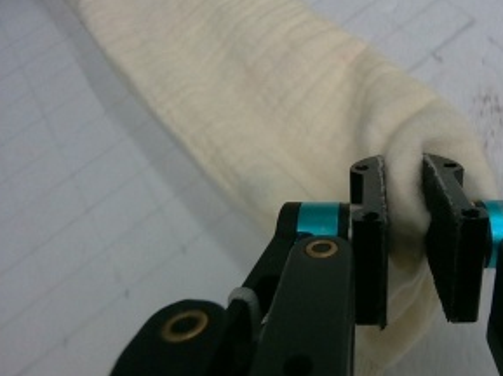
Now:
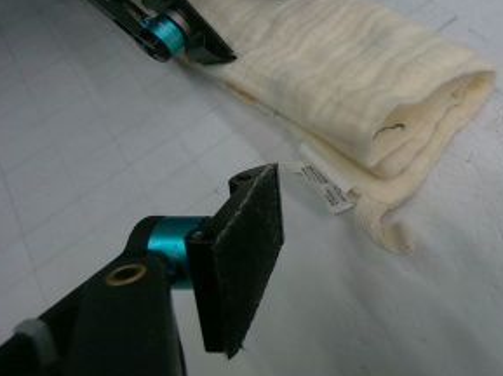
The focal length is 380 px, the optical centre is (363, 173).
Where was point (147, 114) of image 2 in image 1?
[109, 144]
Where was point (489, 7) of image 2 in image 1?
out of view
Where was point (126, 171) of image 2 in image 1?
[85, 218]
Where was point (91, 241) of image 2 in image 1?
[46, 305]
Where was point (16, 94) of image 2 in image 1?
out of view
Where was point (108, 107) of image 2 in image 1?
[67, 133]
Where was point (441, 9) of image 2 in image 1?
[455, 9]
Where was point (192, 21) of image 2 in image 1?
moved
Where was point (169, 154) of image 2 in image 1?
[133, 197]
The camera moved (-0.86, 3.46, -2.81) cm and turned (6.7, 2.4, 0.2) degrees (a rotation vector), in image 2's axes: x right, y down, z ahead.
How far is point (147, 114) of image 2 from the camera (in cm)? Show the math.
In image 1: (109, 144)
Lens distortion: small
Without the rotation = (109, 144) rotated by (-6.7, -2.4, -0.2) degrees = (86, 189)
Shift in y = 189 - 114 = 75 px
Pixels from centre = 189 - 173 = 16 px
Depth = (focal length × move down - pixels from centre × move ahead) / shift = (380 × 3.46 - 16 × (-2.81)) / 75 = (1314.8 - (-44.96)) / 75 = 1359.76 / 75 = 18.1 cm
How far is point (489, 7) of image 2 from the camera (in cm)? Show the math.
In image 1: out of view, so can't triangulate
Depth by eye ≈ 19.1 cm
